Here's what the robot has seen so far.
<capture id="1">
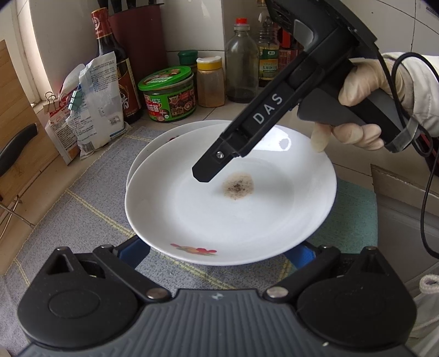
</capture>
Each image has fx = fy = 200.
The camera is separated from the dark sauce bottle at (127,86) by 318 mm.
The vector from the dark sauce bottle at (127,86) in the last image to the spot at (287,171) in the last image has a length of 316 mm.
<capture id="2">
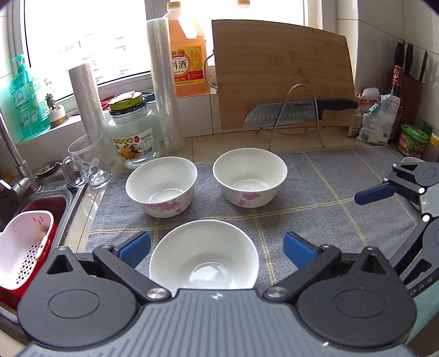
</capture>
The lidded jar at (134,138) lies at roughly 366 mm from the camera.
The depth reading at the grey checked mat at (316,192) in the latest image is 322 mm.
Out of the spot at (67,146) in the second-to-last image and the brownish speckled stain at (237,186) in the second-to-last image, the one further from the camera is the spot at (67,146) in the second-to-last image.
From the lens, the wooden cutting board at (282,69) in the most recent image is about 372 mm away.
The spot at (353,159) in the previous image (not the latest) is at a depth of 266 mm.
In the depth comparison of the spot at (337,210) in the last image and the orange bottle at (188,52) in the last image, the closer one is the spot at (337,210) in the last image.
